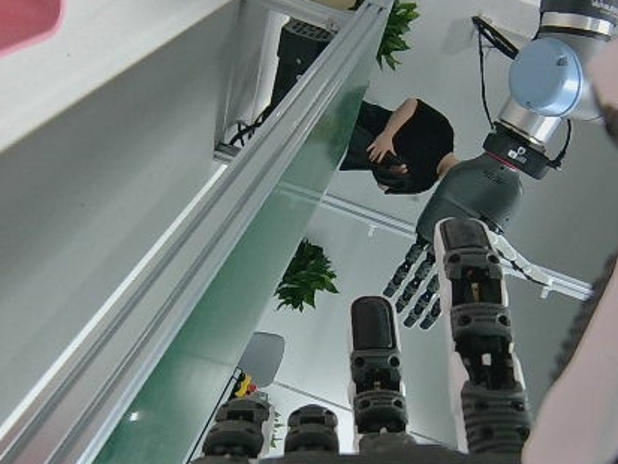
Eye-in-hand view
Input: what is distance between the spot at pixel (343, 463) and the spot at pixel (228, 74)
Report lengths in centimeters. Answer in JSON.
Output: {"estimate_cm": 106.2}
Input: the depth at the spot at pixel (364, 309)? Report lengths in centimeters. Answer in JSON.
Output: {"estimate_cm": 25.0}
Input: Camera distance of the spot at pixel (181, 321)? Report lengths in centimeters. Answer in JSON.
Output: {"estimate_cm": 47.0}
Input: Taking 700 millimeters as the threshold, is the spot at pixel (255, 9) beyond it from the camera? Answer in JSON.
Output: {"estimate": true}
